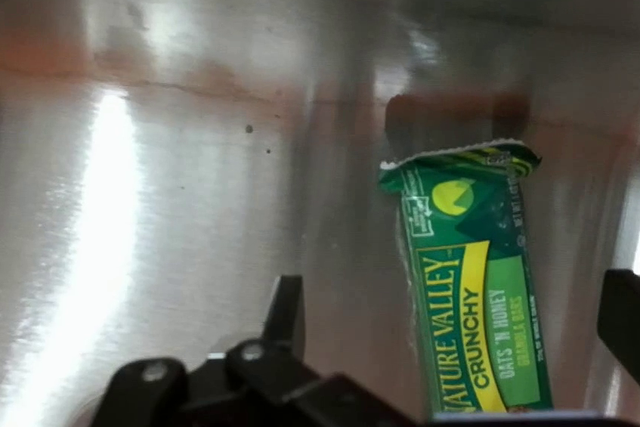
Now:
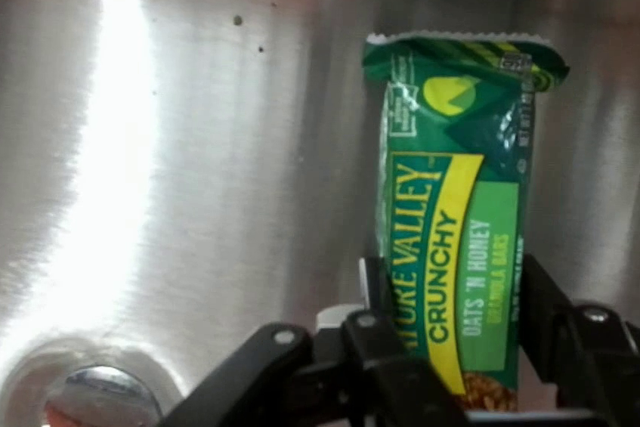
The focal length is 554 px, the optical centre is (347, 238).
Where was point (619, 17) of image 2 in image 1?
[550, 121]
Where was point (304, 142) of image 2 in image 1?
[304, 223]
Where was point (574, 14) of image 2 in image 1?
[514, 119]
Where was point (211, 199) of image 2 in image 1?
[230, 271]
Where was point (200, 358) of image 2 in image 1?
hidden
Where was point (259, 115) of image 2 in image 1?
[267, 203]
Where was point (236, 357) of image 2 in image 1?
on the gripper
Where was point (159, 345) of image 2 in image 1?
hidden
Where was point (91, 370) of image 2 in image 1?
hidden
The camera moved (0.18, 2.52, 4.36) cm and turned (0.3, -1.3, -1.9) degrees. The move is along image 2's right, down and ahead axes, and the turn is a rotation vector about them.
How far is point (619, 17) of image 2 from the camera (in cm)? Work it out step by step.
Same point in image 1: (550, 121)
Lens distortion: small
Without the rotation = (550, 121) rotated by (-0.3, 1.3, 1.9) degrees = (568, 130)
Parallax in y = 130 - 17 = 113 px
Pixels from centre = 130 - 238 = -108 px
Depth = (focal length * move down - pixels from centre * move ahead) / parallax = (554 * 2.52 - (-108) * 4.36) / 113 = (1396.08 - (-470.88)) / 113 = 1866.96 / 113 = 16.5 cm
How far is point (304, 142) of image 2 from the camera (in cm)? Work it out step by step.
Same point in image 1: (304, 223)
Lens distortion: small
Without the rotation = (304, 223) rotated by (-0.3, 1.3, 1.9) degrees = (317, 225)
Parallax in y = 225 - 142 = 83 px
Pixels from centre = 225 - 238 = -13 px
Depth = (focal length * move down - pixels from centre * move ahead) / parallax = (554 * 2.52 - (-13) * 4.36) / 83 = (1396.08 - (-56.68)) / 83 = 1452.76 / 83 = 17.5 cm
